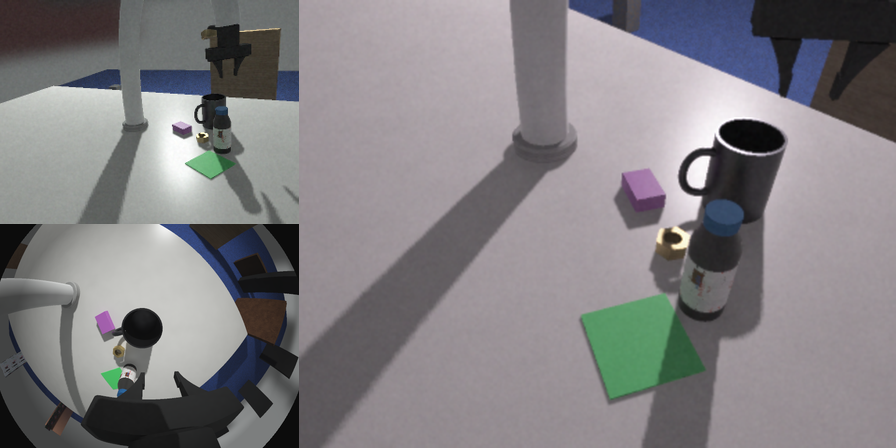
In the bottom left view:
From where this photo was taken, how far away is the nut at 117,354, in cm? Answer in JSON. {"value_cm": 28.6}
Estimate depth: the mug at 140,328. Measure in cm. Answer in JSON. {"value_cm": 27.0}
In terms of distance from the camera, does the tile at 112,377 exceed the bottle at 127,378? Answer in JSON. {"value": true}
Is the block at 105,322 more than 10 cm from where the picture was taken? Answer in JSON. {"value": true}
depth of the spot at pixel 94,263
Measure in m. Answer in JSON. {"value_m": 0.213}
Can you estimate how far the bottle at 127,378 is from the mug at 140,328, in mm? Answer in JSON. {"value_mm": 140}
